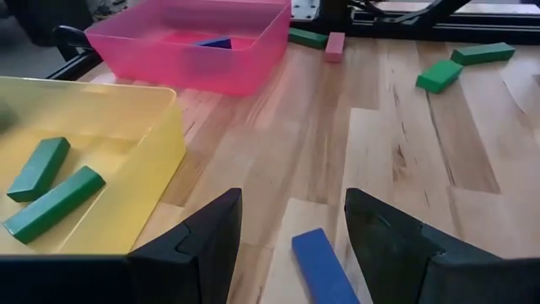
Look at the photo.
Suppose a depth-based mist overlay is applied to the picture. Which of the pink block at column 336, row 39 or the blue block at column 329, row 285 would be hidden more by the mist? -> The pink block
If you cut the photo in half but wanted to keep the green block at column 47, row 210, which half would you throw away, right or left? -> Right
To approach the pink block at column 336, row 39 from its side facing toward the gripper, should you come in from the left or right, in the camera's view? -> Left
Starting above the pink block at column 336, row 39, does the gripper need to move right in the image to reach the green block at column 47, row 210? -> No
